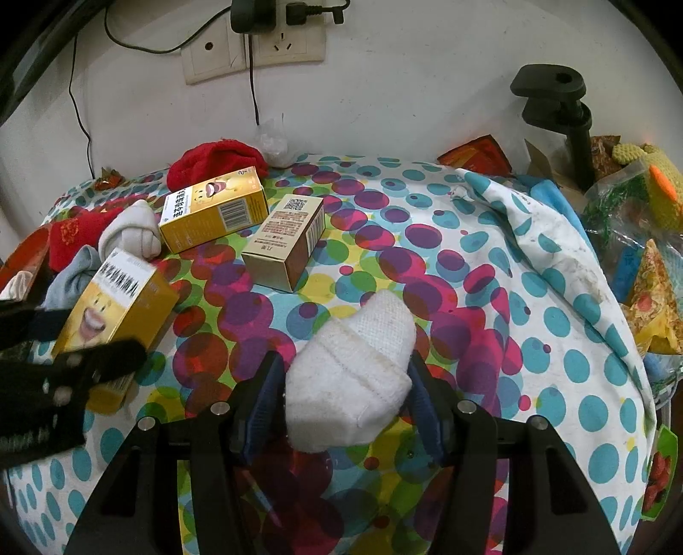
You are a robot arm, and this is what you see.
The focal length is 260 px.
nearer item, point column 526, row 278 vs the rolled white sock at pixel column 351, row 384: The rolled white sock at pixel column 351, row 384
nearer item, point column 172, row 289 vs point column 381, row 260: Point column 172, row 289
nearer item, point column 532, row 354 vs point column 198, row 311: Point column 532, row 354
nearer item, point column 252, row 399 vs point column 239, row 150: Point column 252, row 399
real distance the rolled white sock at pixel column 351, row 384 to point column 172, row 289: 11.0 cm
